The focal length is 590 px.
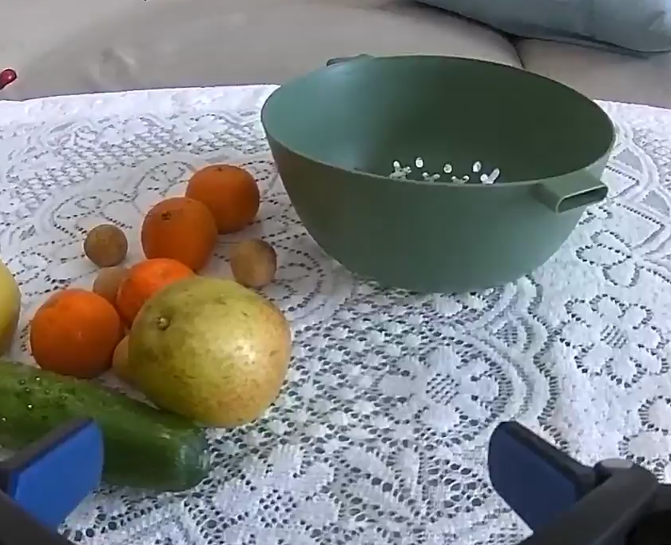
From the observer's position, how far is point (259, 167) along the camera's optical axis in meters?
0.449

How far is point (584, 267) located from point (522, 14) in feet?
1.669

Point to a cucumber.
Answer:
[50,407]

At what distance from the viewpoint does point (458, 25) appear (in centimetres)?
76.0

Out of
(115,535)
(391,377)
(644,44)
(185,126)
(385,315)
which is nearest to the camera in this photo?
(115,535)

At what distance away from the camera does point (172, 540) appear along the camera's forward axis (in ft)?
0.686

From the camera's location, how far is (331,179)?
0.266 metres

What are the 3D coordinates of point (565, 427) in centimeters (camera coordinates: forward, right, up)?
(24.5, 10.2, -6.7)

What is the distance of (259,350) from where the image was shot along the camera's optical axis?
22.3 cm

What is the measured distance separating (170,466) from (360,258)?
0.139 m

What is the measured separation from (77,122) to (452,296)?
43.7 centimetres

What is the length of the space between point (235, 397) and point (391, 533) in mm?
79

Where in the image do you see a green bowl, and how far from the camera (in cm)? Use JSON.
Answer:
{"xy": [433, 232], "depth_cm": 26.5}

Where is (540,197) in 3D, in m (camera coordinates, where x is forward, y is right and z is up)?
(0.246, 0.088, 0.032)

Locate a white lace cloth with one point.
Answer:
[466,383]

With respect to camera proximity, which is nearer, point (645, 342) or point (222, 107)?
point (645, 342)

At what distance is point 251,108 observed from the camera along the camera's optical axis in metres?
0.550

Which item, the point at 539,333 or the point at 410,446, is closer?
the point at 410,446

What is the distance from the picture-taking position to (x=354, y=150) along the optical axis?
409mm

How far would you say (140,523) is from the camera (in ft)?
0.704
